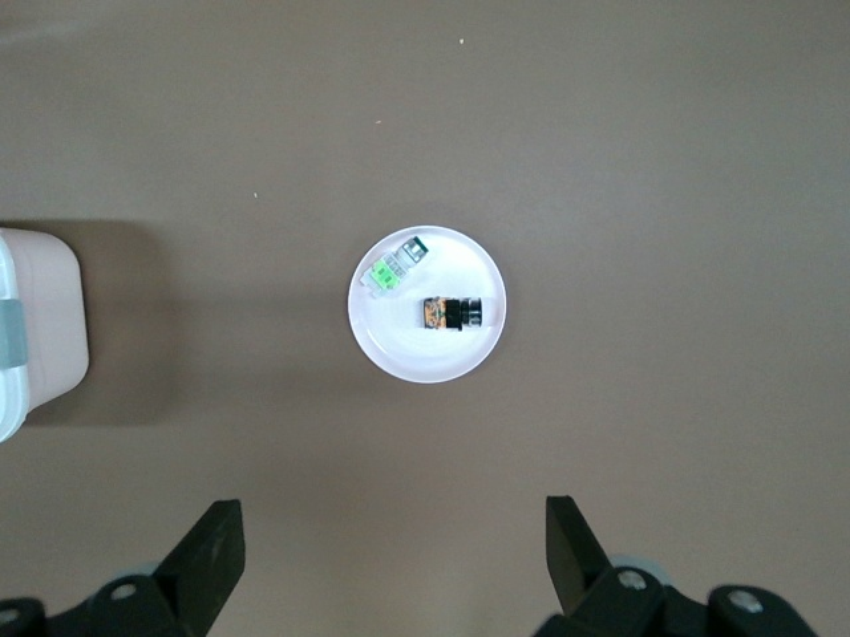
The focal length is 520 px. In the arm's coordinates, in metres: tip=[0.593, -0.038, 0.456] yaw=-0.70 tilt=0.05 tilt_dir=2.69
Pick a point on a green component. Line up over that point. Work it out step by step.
Green component: pixel (387, 278)
Going straight down, the gripper lands at: (434, 323)
Gap right in the image ≈ -0.053 m
Gap up in the image ≈ 0.053 m
Image right, in the arm's axes = (cos(yaw), sin(yaw)) = (cos(-0.70), sin(-0.70)) = (0.765, -0.644)
Image up, in the arm's axes = (-sin(yaw), cos(yaw)) = (0.644, 0.765)
Move = gap right × image right + gap up × image up = -0.053 × (0.765, -0.644) + 0.053 × (0.644, 0.765) = (-0.006, 0.075) m
Target = tip + move = (0.593, -0.038) + (-0.006, 0.075) = (0.587, 0.037) m
Length of the move = √((-0.006)² + 0.075²) = 0.075 m
Already lined up (within 0.02 m)? 0.075 ≥ 0.02, so no
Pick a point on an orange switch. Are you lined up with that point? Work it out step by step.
Orange switch: pixel (452, 315)
Going straight down, the gripper lands at: (434, 323)
Gap right in the image ≈ 0.020 m
Gap up in the image ≈ 0.010 m
Image right, in the arm's axes = (cos(yaw), sin(yaw)) = (cos(-0.70), sin(-0.70)) = (0.765, -0.644)
Image up, in the arm's axes = (-sin(yaw), cos(yaw)) = (0.644, 0.765)
Move = gap right × image right + gap up × image up = 0.020 × (0.765, -0.644) + 0.010 × (0.644, 0.765) = (0.022, -0.005) m
Target = tip + move = (0.593, -0.038) + (0.022, -0.005) = (0.615, -0.043) m
Length of the move = √(0.022² + (-0.005)²) = 0.023 m
Lined up (within 0.02 m)? 0.023 ≥ 0.02, so no
